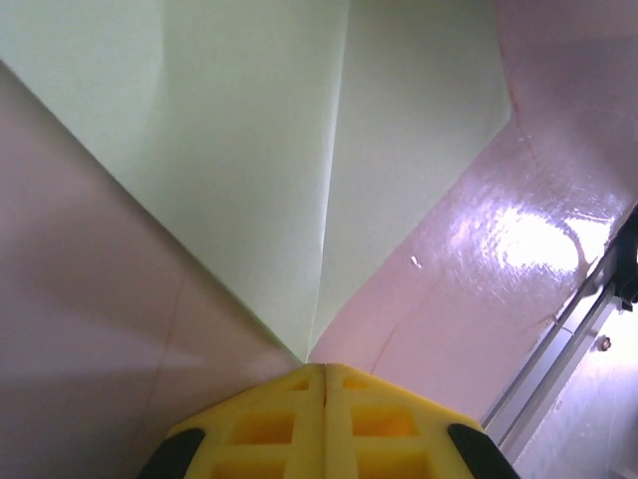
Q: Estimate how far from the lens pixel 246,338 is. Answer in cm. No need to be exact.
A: 8
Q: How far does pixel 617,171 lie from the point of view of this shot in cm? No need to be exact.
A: 19
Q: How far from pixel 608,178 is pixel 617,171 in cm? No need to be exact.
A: 1
